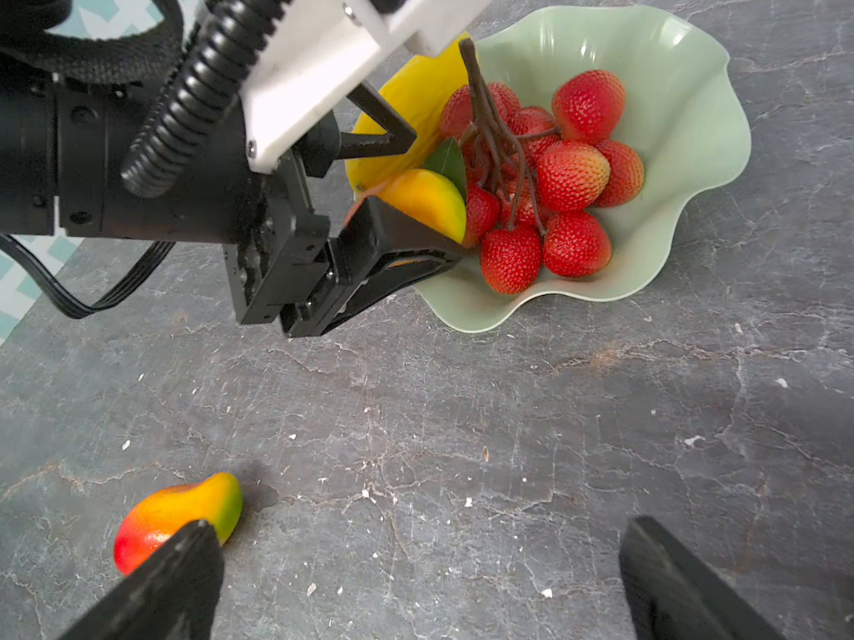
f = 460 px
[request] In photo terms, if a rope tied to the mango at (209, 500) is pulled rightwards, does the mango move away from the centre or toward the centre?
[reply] toward the centre
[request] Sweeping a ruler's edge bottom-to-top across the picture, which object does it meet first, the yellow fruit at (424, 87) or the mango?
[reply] the mango
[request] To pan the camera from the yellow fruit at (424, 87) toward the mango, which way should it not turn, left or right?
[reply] right
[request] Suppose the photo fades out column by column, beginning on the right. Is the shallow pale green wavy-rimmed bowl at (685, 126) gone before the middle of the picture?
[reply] yes
